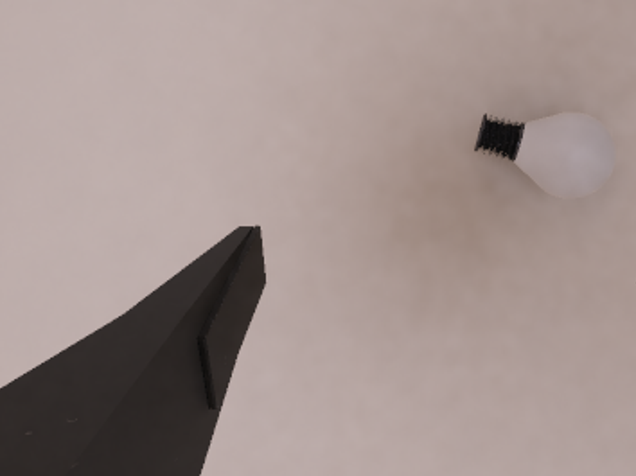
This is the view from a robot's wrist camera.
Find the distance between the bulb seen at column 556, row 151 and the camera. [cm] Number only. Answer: 17.4
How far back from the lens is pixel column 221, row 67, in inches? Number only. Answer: 8.9
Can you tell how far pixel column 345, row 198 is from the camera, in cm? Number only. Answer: 22.1
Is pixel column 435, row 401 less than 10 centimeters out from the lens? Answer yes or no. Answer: no
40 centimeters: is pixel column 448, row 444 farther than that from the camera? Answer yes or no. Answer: no
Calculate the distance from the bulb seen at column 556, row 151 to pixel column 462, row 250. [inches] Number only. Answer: 2.1
